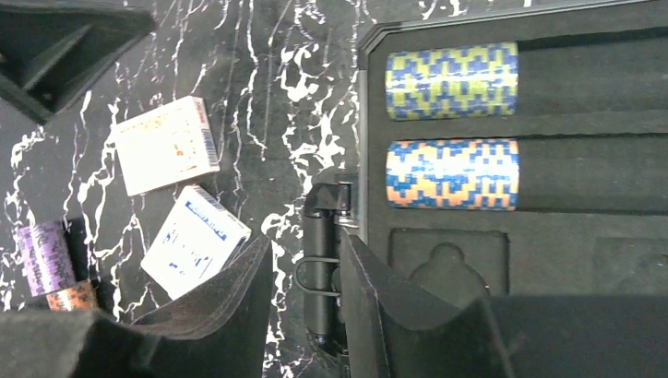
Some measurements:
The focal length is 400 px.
Would the spot at x=553, y=49 be farther from the viewpoint than the spot at x=97, y=235? Return a boolean. False
The spot at x=338, y=49 to the spot at x=199, y=242, how far? Roughly is fine. Say it as you would aloud. Nineteen centimetres
How far back from the lens is the spot at x=192, y=301? Roughly is fine. Say it as you would aloud. Eight centimetres
Determine whether the spot at x=338, y=49 is located at a distance greater than 20 centimetres from the camera. Return a boolean. True
